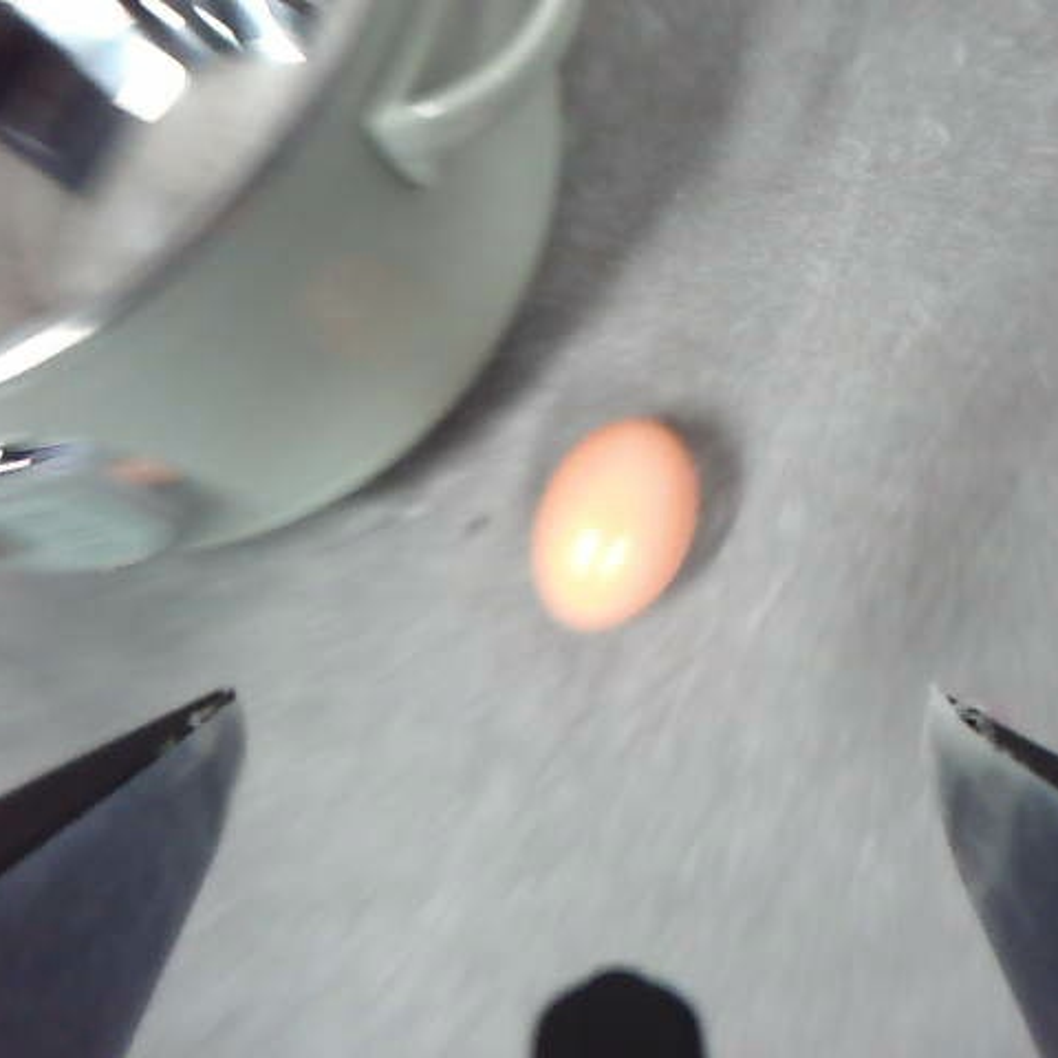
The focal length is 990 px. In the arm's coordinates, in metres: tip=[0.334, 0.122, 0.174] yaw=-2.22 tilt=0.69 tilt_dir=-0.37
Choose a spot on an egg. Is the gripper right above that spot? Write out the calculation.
Egg: at (616, 523)
Where the gripper would land: (720, 775)
Offset right in the picture ~ -0.021 m
Offset up in the picture ~ 0.063 m
Picture right, in the arm's axes = (cos(yaw), sin(yaw)) = (cos(-2.22), sin(-2.22)) = (-0.605, -0.797)
Picture up, in the arm's axes = (-sin(yaw), cos(yaw)) = (0.797, -0.605)
Move = offset right * picture right + offset up * picture up = -0.021 * (-0.605, -0.797) + 0.063 * (0.797, -0.605) = (0.063, -0.021) m
Target = tip + move = (0.334, 0.122) + (0.063, -0.021) = (0.397, 0.101) m
Length of the move = sqrt(0.063**2 + (-0.021)**2) = 0.066 m
Lined up (within 0.02 m)? 0.066 >= 0.02, so no
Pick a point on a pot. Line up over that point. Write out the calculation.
Pot: at (322, 333)
Where the gripper would land: (720, 775)
Offset right in the picture ~ -0.079 m
Offset up in the picture ~ 0.094 m
Picture right, in the arm's axes = (cos(yaw), sin(yaw)) = (cos(-2.22), sin(-2.22)) = (-0.605, -0.797)
Picture up, in the arm's axes = (-sin(yaw), cos(yaw)) = (0.797, -0.605)
Move = offset right * picture right + offset up * picture up = -0.079 * (-0.605, -0.797) + 0.094 * (0.797, -0.605) = (0.123, 0.006) m
Target = tip + move = (0.334, 0.122) + (0.123, 0.006) = (0.457, 0.128) m
Length of the move = sqrt(0.123**2 + 0.006**2) = 0.123 m
Already lined up (within 0.02 m)? 0.123 >= 0.02, so no
